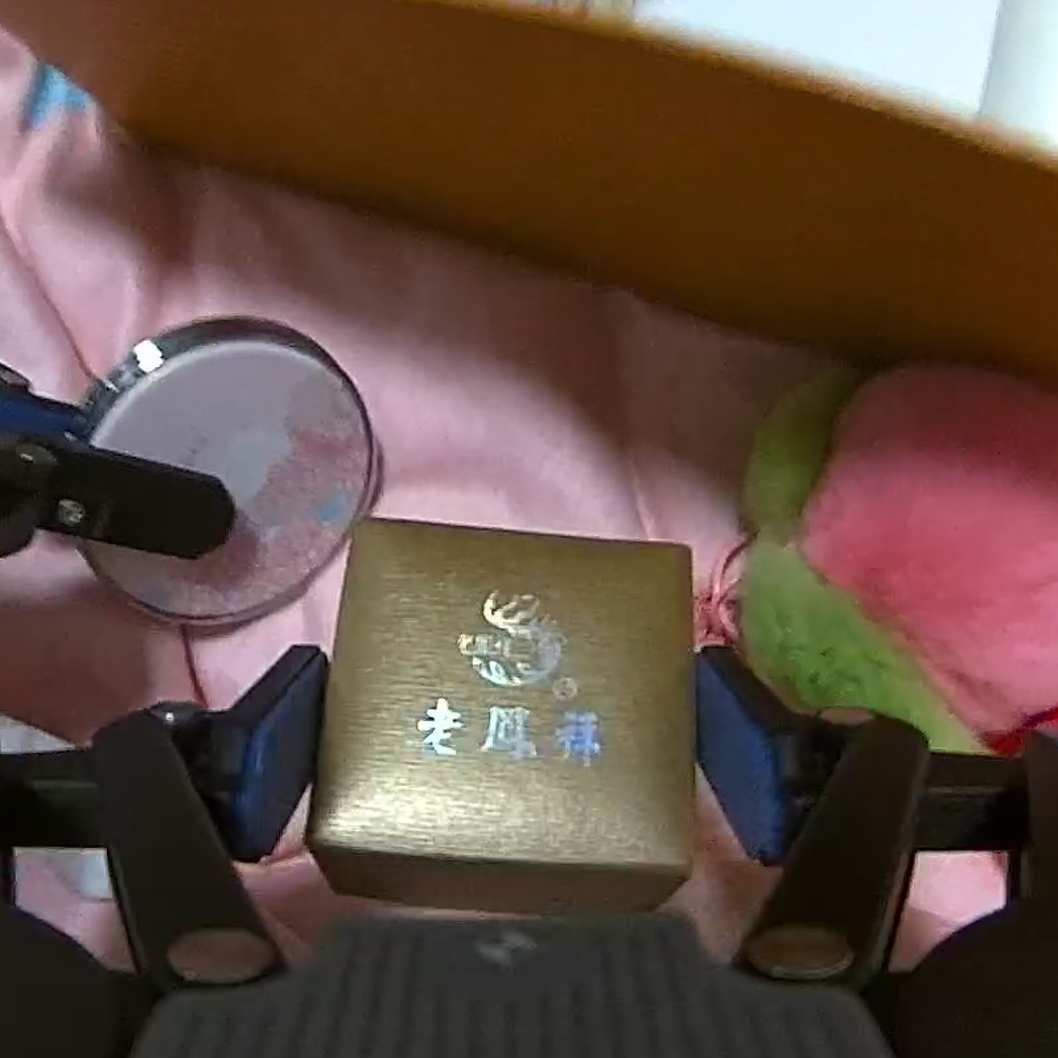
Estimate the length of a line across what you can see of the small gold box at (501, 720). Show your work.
True size ≈ 4.9 cm
Opposite edges: (325, 706), (694, 736)
Apparent size = √((694 − 325)² + (736 − 706)²) = 370 px
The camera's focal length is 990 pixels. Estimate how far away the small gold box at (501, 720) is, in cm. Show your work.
Distance = focal length × true size / apparent size = 990 × 4.9 / 370 = 13.1 cm
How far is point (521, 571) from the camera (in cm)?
14.0
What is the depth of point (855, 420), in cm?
20.6
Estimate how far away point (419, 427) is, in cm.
24.4
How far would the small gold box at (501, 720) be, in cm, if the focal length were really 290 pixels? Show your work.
Distance = focal length × true size / apparent size = 290 × 4.9 / 370 = 3.8 cm
